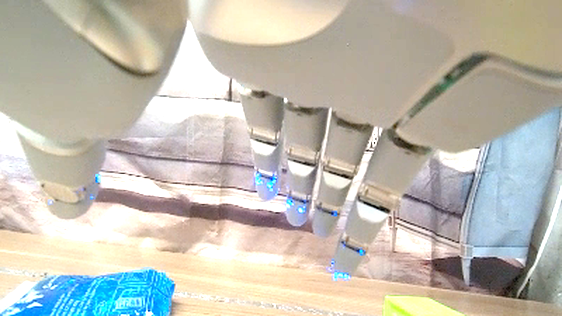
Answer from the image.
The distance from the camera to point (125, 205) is 26.6 inches.
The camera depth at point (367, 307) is 18.0 inches.
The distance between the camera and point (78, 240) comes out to 26.1 inches.
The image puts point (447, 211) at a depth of 27.1 inches.
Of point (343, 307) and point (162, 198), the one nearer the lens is point (343, 307).
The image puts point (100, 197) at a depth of 27.2 inches.
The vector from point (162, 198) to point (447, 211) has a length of 24.6 inches.
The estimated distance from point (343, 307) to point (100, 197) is 22.4 inches.
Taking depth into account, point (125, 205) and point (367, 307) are 20.9 inches apart.
